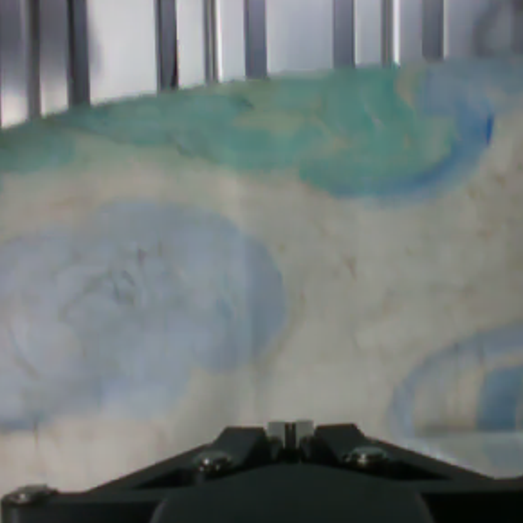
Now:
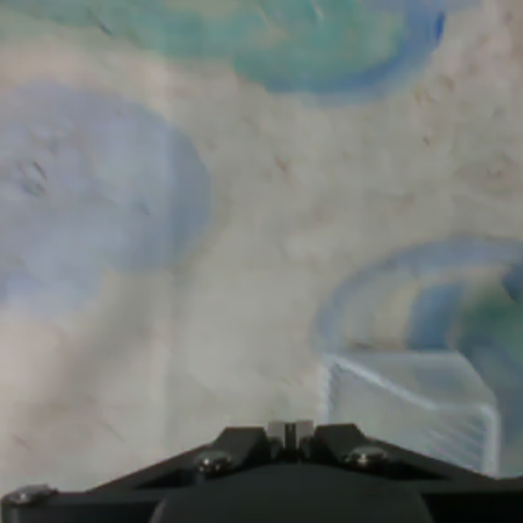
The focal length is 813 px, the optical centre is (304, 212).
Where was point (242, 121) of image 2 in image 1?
[311, 225]
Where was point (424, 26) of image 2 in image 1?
[475, 128]
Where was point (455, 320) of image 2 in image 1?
[522, 400]
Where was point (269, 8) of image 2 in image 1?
[331, 121]
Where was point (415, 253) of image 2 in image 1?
[478, 339]
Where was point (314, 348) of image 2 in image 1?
[388, 433]
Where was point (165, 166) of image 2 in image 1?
[241, 271]
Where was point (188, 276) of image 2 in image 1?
[267, 371]
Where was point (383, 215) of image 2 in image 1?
[446, 305]
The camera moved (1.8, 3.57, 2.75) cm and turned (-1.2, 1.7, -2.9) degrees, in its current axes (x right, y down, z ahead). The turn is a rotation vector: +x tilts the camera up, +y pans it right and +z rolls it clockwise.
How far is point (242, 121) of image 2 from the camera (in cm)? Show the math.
Same point in image 1: (311, 225)
Lens distortion: small
Without the rotation = (311, 225) rotated by (1.2, -1.7, 2.9) degrees = (287, 208)
Parallax in y = 208 - 121 = 87 px
Pixels from centre = 208 - 212 = -4 px
Depth = (focal length * move down - pixels from centre * move ahead) / parallax = (813 * 3.57 - (-4) * 2.75) / 87 = (2902.41 - (-11)) / 87 = 2913.41 / 87 = 33.5 cm
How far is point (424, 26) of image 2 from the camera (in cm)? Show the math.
Same point in image 1: (475, 128)
Lens distortion: small
Without the rotation = (475, 128) rotated by (1.2, -1.7, 2.9) degrees = (455, 119)
Parallax in y = 119 - 26 = 93 px
Pixels from centre = 119 - 212 = -93 px
Depth = (focal length * move down - pixels from centre * move ahead) / parallax = (813 * 3.57 - (-93) * 2.75) / 93 = (2902.41 - (-255.75)) / 93 = 3158.16 / 93 = 34.0 cm
